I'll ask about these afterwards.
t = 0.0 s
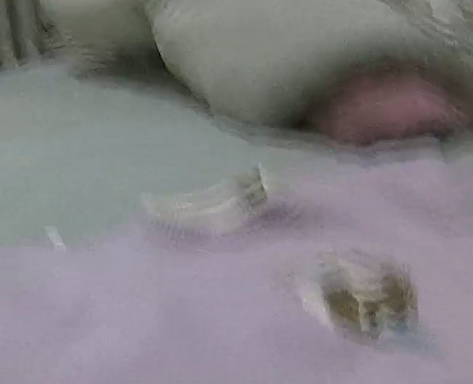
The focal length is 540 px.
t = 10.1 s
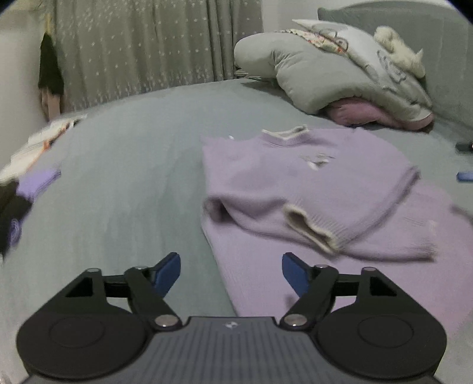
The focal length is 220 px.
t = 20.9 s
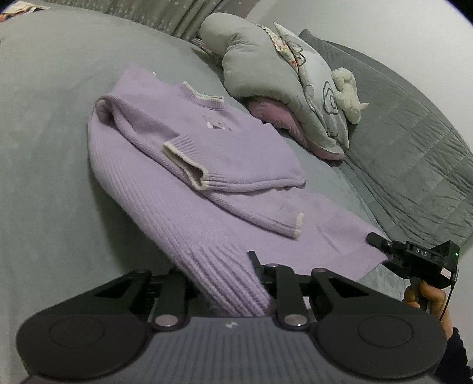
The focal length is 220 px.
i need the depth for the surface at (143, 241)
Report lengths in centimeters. about 18.0 cm
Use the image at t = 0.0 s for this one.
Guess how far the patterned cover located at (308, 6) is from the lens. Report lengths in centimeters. about 59.2 cm
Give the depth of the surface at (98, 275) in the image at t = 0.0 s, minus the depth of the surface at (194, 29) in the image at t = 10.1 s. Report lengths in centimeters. -143.0 cm
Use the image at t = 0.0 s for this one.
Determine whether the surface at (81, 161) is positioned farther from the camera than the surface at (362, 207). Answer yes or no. yes
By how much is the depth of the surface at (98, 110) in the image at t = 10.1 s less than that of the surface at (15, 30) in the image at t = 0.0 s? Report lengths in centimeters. 105.7 cm
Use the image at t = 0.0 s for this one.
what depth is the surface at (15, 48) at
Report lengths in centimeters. about 212.4 cm
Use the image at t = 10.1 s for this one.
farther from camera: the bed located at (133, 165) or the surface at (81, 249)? the bed located at (133, 165)
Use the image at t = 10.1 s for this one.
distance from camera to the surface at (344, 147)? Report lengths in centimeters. about 41.2 cm
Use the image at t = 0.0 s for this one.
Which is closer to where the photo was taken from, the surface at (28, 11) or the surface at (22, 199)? the surface at (22, 199)
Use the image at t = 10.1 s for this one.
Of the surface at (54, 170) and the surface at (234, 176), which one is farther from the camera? the surface at (54, 170)
